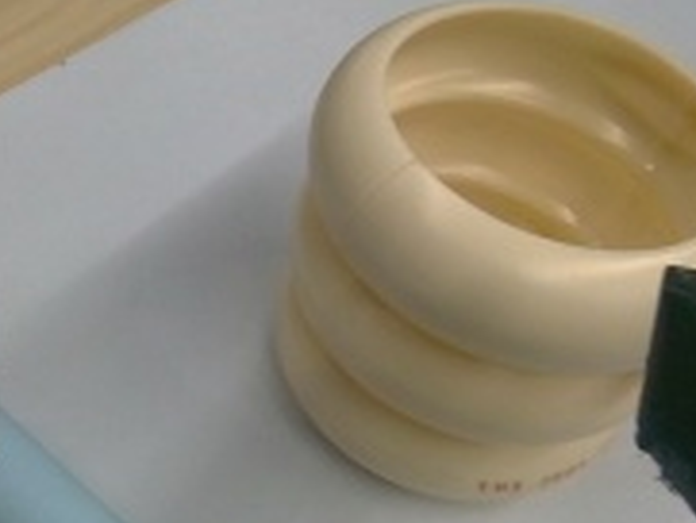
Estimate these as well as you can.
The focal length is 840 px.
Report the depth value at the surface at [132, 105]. Approximately 308 millimeters
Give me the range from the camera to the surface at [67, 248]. Approximately 262 millimeters
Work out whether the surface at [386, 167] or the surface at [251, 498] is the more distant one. The surface at [251, 498]
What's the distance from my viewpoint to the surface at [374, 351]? Approximately 191 millimeters
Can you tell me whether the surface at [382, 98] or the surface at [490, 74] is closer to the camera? The surface at [382, 98]
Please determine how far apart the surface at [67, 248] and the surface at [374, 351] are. Approximately 122 millimeters
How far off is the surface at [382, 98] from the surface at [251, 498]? Approximately 112 millimeters
